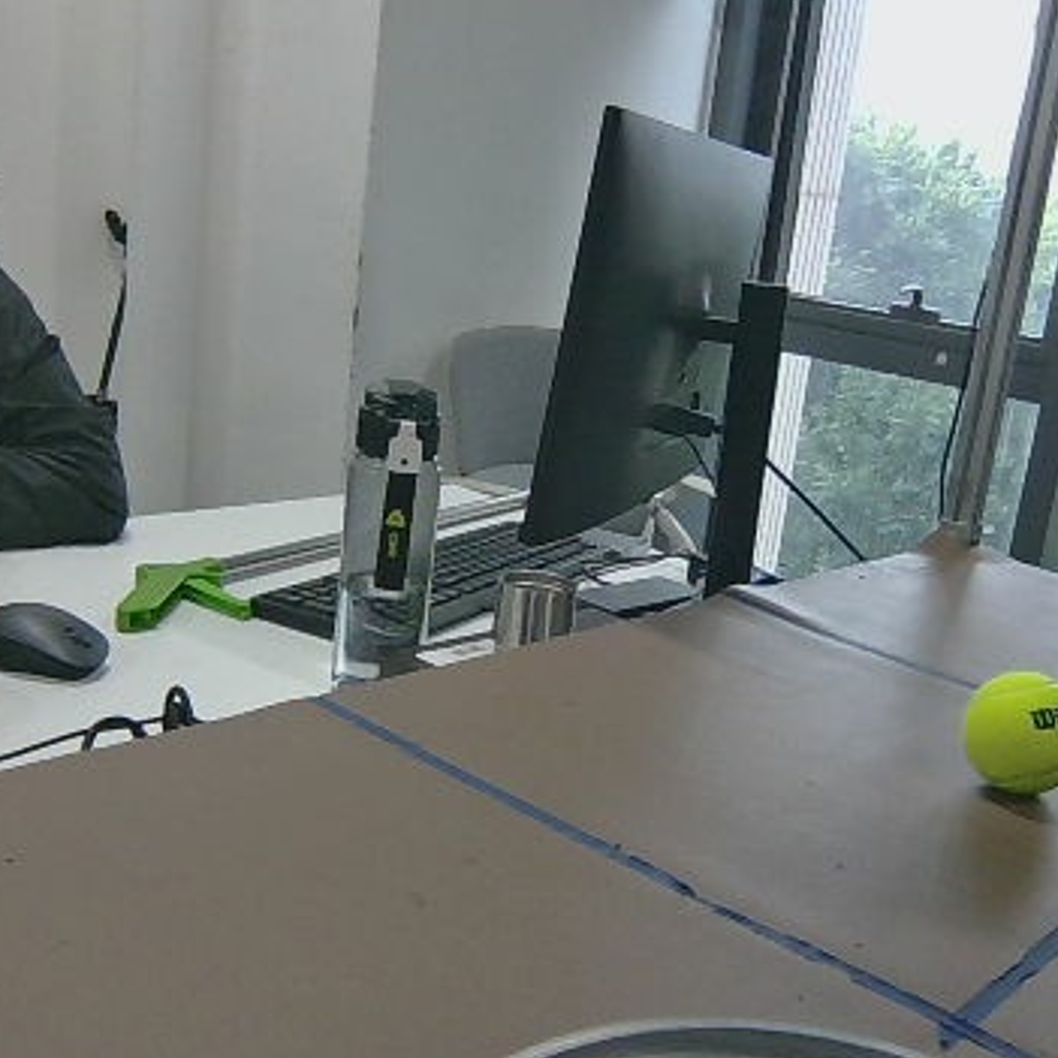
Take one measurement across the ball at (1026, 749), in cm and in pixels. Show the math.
Real size ≈ 6.6 cm
Endpoints: (1026, 673), (1026, 794)
Size in the image = 794 - 673 = 121 px
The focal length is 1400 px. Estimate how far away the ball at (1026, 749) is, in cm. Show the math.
Distance from the camera = focal length * real size / size in the image = 1400 * 6.6 / 121 = 76.4 cm
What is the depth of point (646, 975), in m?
0.551
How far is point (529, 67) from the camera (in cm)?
248.8
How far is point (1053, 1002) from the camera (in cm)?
57.2
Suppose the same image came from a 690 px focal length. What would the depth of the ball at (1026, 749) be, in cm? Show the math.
Distance from the camera = focal length * real size / size in the image = 690 * 6.6 / 121 = 37.6 cm
